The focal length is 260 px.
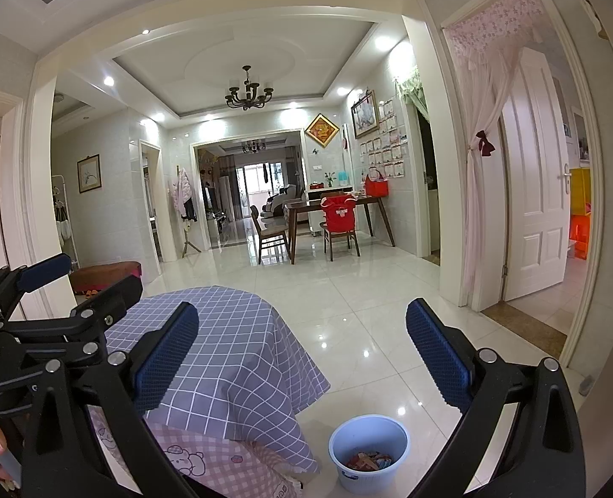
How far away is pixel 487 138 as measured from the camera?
1.27 m

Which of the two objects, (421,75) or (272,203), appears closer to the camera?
(421,75)

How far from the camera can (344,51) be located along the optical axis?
9.108 ft

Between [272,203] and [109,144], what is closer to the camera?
[109,144]

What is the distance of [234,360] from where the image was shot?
47.5 cm

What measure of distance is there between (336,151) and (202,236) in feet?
10.74

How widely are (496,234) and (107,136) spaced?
16.641 feet

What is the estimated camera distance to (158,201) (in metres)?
4.34

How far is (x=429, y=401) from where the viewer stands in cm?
102.1

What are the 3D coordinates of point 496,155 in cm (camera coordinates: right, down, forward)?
(133.0, -62.9, 138.4)

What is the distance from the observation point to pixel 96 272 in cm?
292.5

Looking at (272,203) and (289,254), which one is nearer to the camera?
(289,254)

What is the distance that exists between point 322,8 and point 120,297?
261.5cm

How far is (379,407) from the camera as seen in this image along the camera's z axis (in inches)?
42.06

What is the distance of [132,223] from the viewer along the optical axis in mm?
3377

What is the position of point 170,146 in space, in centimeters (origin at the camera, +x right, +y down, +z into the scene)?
(-286.0, -211.8, 467.5)

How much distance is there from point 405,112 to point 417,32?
1286 mm
